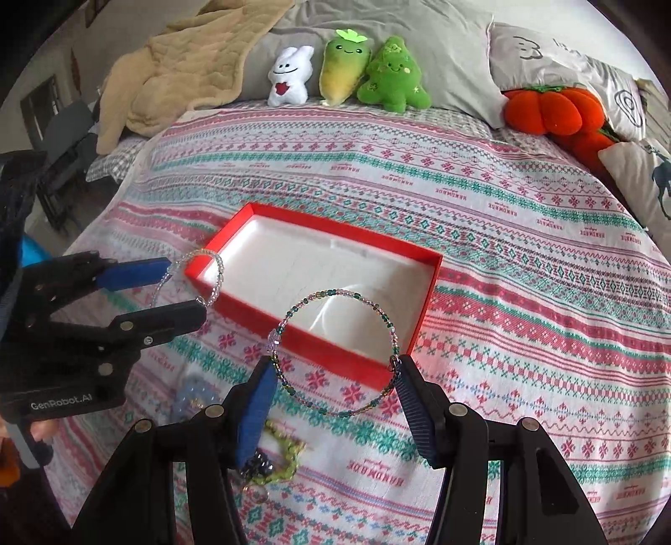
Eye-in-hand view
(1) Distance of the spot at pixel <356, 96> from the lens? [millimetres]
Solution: It's about 493 mm away.
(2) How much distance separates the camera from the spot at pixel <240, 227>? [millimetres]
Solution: About 223 mm.
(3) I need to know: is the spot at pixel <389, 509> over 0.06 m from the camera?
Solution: yes
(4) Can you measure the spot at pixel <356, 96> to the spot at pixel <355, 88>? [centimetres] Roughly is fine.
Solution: About 3 cm, straight-line.
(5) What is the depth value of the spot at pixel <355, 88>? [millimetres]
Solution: Close to 466 mm.
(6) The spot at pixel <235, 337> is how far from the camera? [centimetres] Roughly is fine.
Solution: Looks like 21 cm.
